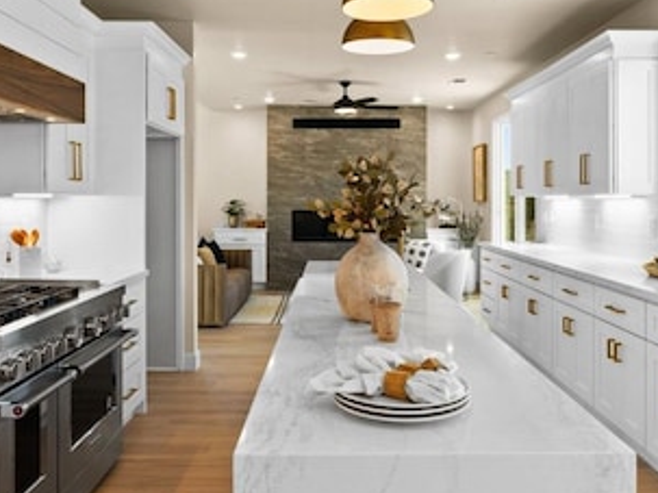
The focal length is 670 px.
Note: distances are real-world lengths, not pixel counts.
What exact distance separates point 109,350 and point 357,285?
4.49ft

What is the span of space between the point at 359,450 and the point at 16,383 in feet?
5.05

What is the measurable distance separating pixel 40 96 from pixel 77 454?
1.48 m

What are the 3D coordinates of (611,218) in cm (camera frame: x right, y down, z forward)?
(215, -23, 512)

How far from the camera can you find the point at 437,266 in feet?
19.6

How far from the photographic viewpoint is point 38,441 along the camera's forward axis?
2509 millimetres

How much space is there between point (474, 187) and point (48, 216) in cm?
690

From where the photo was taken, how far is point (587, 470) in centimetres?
124

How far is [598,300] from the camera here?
389cm

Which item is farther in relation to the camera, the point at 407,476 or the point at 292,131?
the point at 292,131

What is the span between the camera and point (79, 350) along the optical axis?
286 centimetres

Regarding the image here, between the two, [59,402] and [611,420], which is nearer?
[59,402]

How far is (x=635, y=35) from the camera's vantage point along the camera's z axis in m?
4.26

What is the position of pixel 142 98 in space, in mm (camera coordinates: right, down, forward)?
(-1158, -925, 4136)

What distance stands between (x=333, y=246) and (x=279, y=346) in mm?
7812

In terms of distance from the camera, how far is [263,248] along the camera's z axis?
396 inches

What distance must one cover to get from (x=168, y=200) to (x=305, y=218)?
513 centimetres

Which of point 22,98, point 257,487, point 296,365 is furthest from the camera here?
point 22,98

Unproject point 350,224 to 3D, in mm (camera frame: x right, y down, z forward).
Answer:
(77, -82, 2374)

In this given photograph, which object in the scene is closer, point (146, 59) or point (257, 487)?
point (257, 487)

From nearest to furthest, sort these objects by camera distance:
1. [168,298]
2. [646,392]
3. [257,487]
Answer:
[257,487] → [646,392] → [168,298]

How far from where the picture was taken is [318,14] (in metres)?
4.88

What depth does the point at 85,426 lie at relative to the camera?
2972 mm
